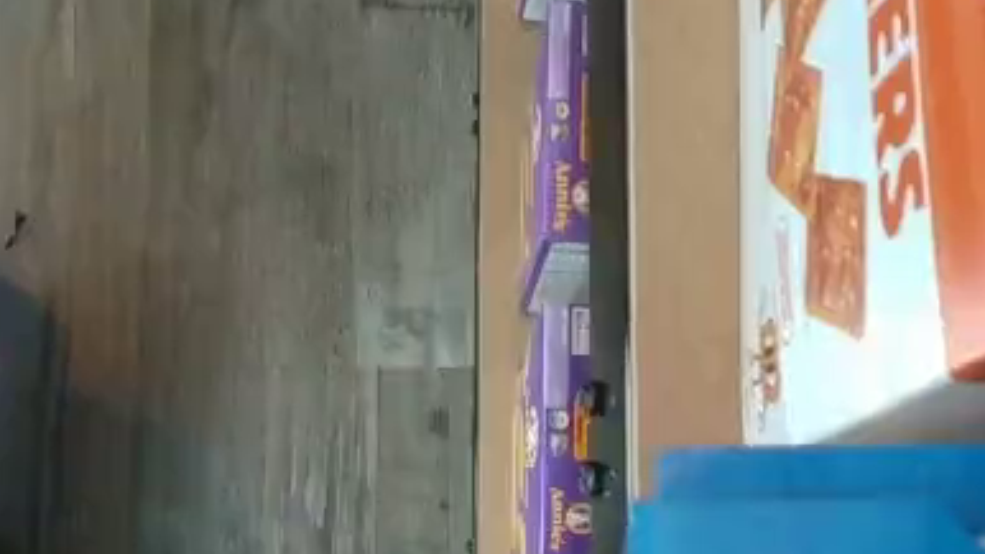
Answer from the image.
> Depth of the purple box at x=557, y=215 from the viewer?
I'd estimate 82.2 centimeters.
